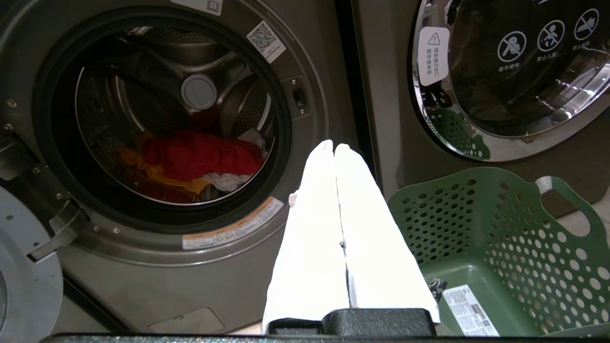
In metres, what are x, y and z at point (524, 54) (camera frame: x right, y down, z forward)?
(0.411, -0.224, 0.576)

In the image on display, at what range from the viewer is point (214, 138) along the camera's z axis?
1.012m

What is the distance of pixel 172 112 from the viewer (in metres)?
1.041

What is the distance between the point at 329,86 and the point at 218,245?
1.368ft

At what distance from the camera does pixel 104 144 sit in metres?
0.847

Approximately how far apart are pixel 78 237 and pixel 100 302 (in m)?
0.210

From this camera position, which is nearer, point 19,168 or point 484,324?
point 19,168

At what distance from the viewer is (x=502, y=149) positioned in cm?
67.4

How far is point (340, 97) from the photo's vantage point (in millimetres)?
587

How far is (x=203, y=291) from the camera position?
0.735 meters

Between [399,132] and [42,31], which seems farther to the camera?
[399,132]

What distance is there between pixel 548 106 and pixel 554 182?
196 millimetres

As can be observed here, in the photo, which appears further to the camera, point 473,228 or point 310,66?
point 473,228

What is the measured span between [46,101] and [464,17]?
69.3cm

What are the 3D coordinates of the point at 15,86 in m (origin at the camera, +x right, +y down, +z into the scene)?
(-0.440, -0.133, 0.478)

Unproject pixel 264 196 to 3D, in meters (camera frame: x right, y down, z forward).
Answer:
(-0.085, 0.048, 0.681)

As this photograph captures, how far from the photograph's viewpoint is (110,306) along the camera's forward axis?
2.327ft

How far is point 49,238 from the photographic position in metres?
0.520

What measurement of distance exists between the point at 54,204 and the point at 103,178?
9.6 centimetres

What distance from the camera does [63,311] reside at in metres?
0.750

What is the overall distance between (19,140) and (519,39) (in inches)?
34.63
